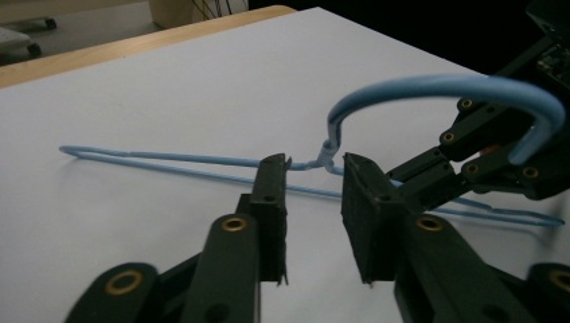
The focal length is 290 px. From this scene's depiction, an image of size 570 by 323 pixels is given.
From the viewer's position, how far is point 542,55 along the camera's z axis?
0.485 ft

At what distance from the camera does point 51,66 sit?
37.1 cm

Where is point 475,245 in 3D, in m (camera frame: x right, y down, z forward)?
(0.146, 0.064, 0.222)

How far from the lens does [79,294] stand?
6.76 inches

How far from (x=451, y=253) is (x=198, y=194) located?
200 mm

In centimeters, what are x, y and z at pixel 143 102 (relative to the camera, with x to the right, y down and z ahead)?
(-15.0, -6.2, 30.7)

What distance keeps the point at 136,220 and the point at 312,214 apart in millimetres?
131

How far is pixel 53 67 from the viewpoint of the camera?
369mm

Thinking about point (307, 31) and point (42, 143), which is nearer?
point (42, 143)

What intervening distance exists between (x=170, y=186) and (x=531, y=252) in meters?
0.287

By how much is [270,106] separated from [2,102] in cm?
26.4

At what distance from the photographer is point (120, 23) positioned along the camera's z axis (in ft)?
5.881

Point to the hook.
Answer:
[430,85]

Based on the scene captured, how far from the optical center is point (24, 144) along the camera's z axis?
0.249 meters

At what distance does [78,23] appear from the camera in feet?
5.684

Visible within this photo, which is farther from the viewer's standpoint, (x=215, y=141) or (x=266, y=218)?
(x=215, y=141)

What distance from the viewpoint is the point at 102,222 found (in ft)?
0.674

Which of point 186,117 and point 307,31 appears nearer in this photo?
point 186,117
